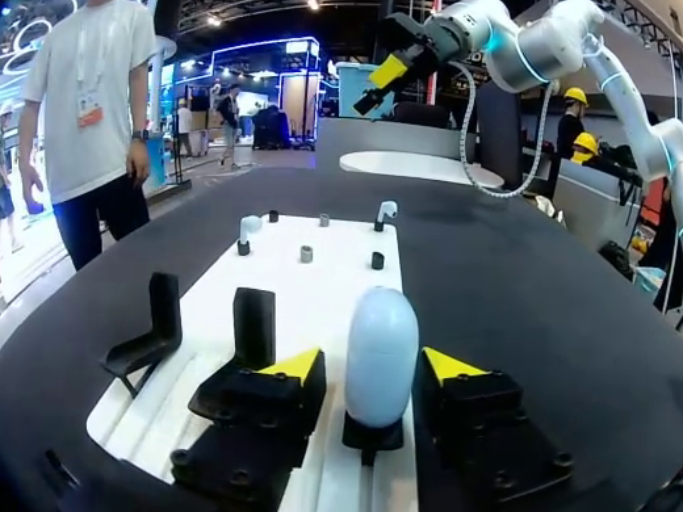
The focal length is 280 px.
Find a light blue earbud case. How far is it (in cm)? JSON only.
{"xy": [382, 335], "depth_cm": 7.9}
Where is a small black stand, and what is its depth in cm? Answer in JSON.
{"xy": [372, 436], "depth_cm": 7.9}
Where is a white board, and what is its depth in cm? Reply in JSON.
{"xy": [318, 273], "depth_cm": 21.0}
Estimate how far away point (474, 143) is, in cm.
138.7
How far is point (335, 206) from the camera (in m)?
0.396
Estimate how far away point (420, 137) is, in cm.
129.0
